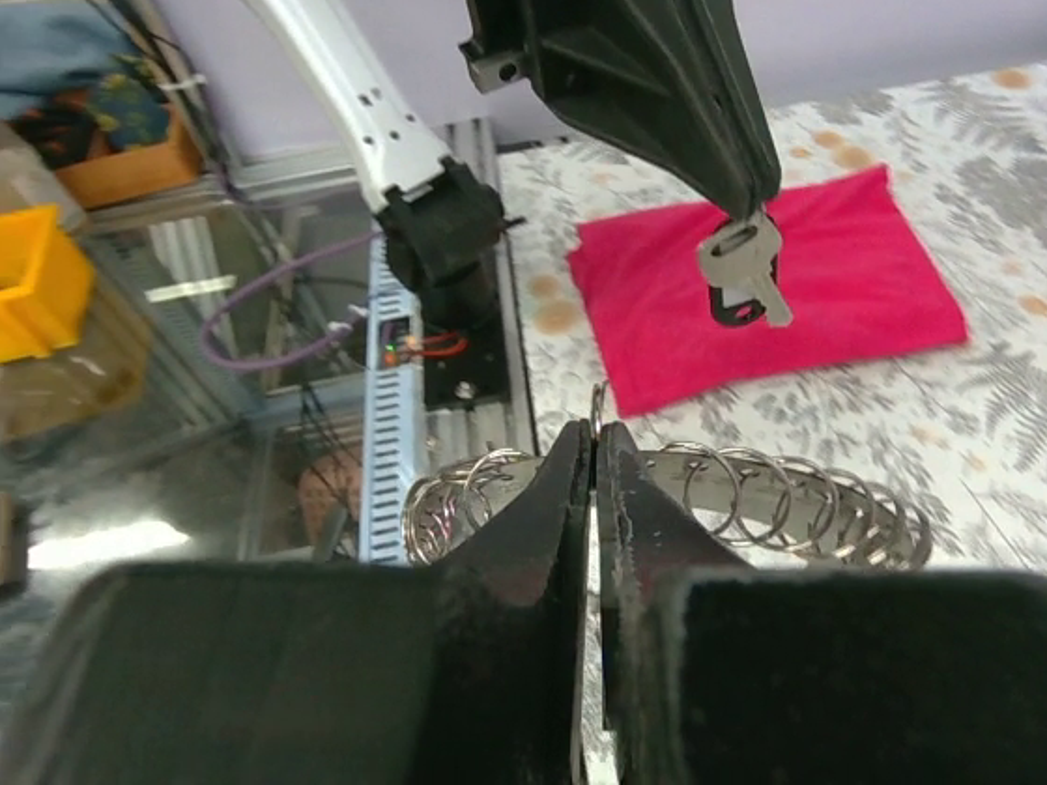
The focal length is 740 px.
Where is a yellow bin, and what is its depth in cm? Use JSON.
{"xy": [43, 271], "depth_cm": 62.3}
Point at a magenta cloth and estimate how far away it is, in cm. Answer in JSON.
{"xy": [862, 285], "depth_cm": 60.7}
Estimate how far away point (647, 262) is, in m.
0.641
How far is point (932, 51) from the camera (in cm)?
87.6
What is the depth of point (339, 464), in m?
0.561
